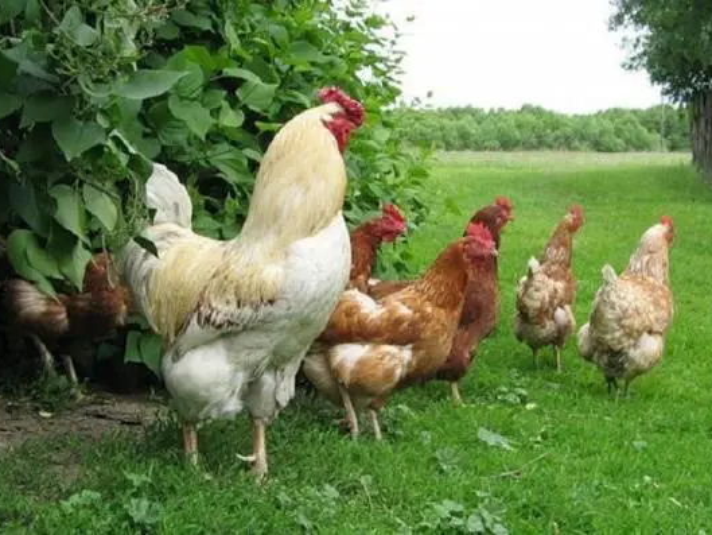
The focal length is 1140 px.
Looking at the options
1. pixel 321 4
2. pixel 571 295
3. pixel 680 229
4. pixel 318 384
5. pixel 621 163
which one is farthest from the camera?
pixel 621 163

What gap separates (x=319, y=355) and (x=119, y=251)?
4.73 ft

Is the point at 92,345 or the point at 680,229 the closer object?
the point at 92,345

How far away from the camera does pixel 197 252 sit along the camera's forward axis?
4622 mm

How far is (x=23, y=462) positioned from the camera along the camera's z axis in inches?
181

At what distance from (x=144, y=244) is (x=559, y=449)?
9.48 ft

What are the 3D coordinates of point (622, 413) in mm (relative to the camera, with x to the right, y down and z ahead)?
(1549, 845, 6633)

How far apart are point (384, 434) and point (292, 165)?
182 cm

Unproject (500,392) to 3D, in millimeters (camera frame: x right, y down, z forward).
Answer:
(874, 760, 6919)

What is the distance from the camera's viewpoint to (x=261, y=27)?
583 cm

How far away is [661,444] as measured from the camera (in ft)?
19.6

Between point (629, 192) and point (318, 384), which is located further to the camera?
point (629, 192)

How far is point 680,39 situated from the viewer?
69.1 ft

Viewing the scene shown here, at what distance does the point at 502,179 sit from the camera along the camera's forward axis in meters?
28.6

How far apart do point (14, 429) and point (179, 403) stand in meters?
1.25

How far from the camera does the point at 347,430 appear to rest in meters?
5.64

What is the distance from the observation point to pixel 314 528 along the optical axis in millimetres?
4073

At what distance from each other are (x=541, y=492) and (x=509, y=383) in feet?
8.06

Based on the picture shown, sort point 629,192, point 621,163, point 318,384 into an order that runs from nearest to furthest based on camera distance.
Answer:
point 318,384
point 629,192
point 621,163

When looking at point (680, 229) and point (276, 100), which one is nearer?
point (276, 100)

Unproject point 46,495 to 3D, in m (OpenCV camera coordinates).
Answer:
(-1.17, 0.86, 4.30)

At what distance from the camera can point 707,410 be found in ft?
22.1

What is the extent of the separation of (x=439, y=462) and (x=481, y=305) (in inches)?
69.5
